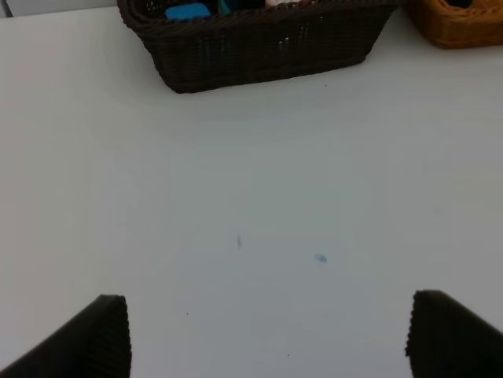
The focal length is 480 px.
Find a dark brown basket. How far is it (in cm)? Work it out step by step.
Location: (259, 55)
Endpoints: (145, 46), (372, 46)
Size in the image = 372 − 145 = 227 px
Physical size ≈ 25.3 cm
Distance = focal length × physical size ÷ size in the image = 480 × 25.3 ÷ 227 = 53.5 cm
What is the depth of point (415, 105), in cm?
53.7
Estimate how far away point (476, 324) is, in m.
0.10
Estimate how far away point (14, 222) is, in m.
0.42
